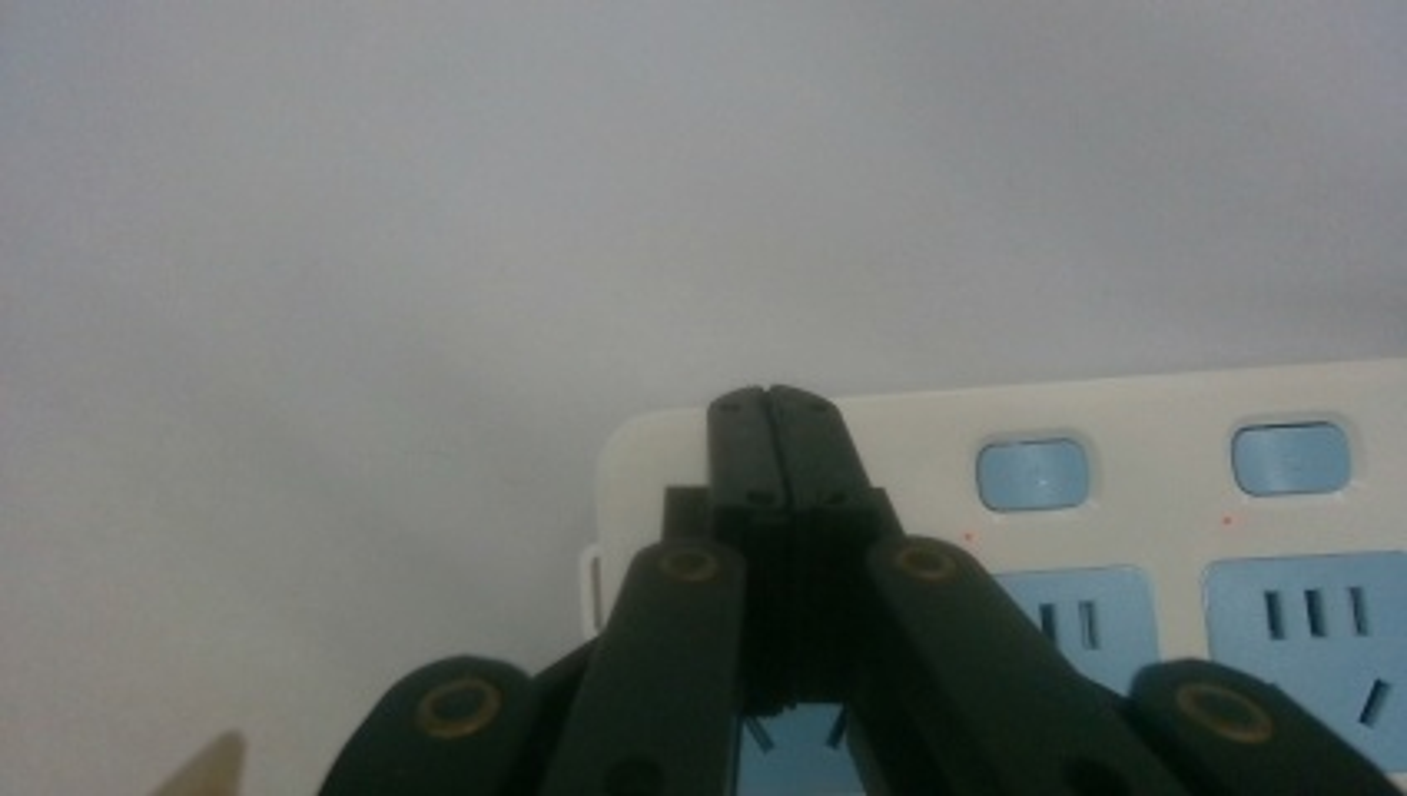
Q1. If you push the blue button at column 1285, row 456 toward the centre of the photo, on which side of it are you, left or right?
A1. right

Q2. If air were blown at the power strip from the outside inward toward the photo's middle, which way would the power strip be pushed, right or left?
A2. left

